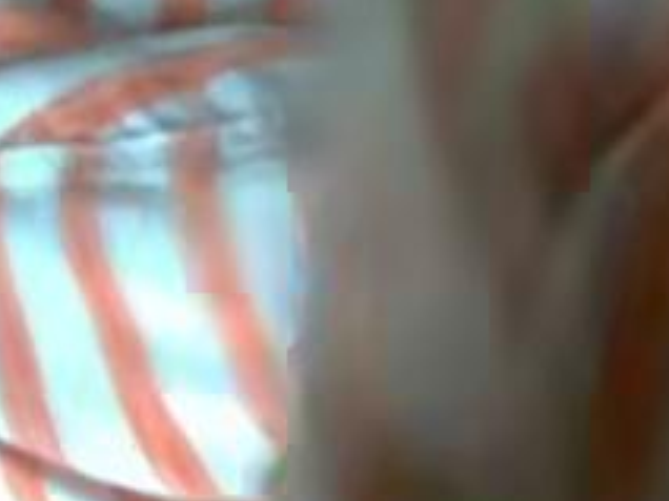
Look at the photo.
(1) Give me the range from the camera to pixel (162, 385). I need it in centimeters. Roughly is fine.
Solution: ~20 cm
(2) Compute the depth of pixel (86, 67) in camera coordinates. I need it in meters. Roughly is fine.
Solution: ~0.21 m
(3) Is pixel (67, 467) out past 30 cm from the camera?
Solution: no
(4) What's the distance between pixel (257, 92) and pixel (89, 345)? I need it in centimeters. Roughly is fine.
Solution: ~6 cm
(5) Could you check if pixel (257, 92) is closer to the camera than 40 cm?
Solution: yes
